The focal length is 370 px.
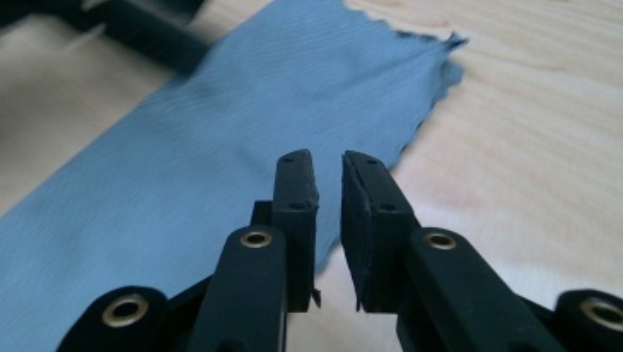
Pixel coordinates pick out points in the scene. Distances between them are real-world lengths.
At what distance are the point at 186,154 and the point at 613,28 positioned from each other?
24.2 cm

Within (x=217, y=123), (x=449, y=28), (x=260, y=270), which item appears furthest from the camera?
(x=449, y=28)

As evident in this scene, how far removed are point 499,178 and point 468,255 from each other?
10.9cm

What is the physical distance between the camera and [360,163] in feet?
0.32

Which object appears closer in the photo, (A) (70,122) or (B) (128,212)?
(B) (128,212)

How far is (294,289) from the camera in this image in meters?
0.08

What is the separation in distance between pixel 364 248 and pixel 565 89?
17.0 cm

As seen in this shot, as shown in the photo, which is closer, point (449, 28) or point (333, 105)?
point (333, 105)

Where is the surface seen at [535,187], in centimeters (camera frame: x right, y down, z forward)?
(9.4, 0.5, 16.0)

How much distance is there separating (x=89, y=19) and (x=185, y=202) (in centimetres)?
7.7

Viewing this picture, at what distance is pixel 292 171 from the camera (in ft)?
0.30

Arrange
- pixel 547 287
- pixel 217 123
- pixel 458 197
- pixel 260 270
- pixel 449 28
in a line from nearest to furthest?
pixel 260 270, pixel 547 287, pixel 458 197, pixel 217 123, pixel 449 28

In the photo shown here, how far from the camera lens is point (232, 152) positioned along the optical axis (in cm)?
17.1

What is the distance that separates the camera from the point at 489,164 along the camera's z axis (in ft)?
0.55

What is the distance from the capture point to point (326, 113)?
0.602 ft

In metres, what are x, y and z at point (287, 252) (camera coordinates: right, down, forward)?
(-0.005, 0.015, 0.076)

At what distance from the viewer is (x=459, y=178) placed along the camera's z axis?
6.39 inches

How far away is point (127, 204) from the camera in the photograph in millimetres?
158

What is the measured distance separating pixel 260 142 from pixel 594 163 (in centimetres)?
14.8

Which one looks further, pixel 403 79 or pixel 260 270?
pixel 403 79

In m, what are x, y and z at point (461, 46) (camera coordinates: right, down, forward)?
(0.083, -0.071, 0.207)

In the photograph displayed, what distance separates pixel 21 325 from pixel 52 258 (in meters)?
0.03

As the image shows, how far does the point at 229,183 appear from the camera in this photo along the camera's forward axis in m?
0.16
